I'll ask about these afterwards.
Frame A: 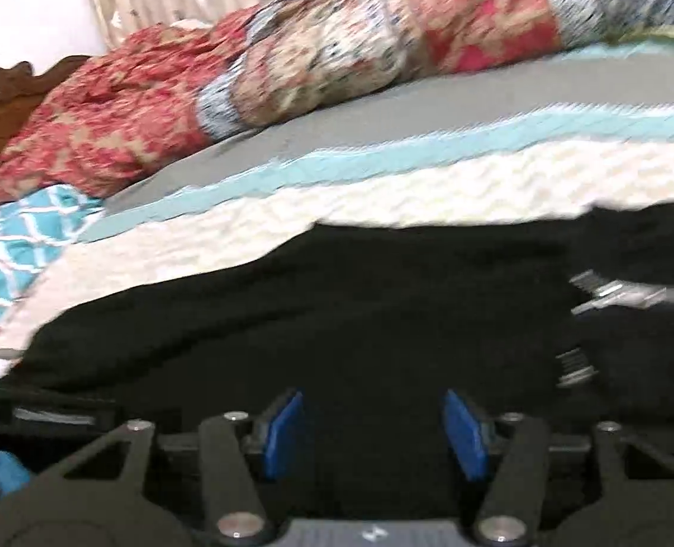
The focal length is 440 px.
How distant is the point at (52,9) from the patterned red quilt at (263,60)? 114.0 centimeters.
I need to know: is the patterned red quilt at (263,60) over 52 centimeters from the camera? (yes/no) Yes.
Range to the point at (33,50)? 111.7 centimeters.
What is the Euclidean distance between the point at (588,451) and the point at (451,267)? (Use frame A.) 20.8 centimeters.
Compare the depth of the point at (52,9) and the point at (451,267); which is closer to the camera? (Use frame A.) The point at (451,267).
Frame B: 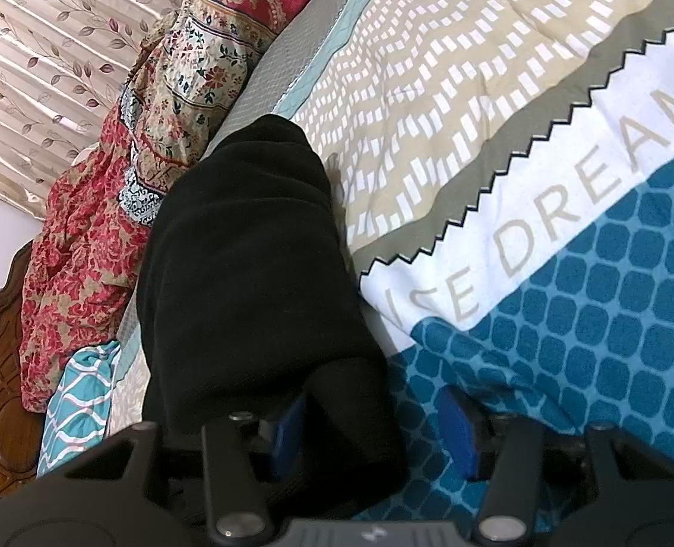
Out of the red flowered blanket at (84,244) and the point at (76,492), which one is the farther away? The red flowered blanket at (84,244).
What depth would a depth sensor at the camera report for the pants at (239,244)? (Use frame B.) 19.9 centimeters.
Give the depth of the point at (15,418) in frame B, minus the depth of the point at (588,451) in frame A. 85.8 centimeters.
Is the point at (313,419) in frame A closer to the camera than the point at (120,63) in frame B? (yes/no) Yes.
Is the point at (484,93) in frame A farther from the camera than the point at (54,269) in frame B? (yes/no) No.
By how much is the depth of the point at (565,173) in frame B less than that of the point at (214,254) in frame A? 36.2 centimeters.
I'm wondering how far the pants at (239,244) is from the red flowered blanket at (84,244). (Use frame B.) 103.8 centimeters.
